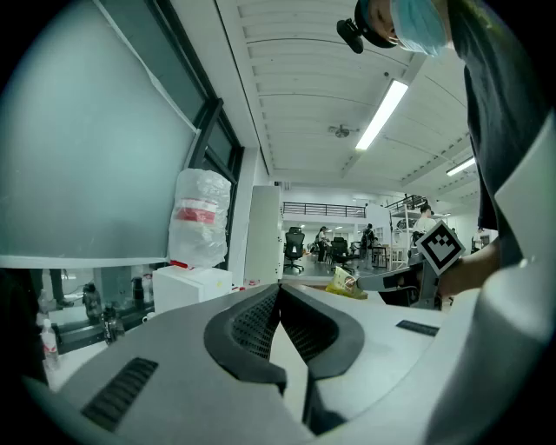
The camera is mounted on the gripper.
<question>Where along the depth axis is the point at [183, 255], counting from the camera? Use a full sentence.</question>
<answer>The camera sees the point at [183, 255] at a depth of 0.51 metres.</answer>
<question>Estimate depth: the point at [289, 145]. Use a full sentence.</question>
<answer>The estimated depth of the point at [289, 145] from the camera is 2.53 metres.</answer>
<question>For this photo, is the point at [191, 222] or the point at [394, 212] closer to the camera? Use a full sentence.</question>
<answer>The point at [191, 222] and the point at [394, 212] differ in depth, and the closer of them is the point at [191, 222].</answer>
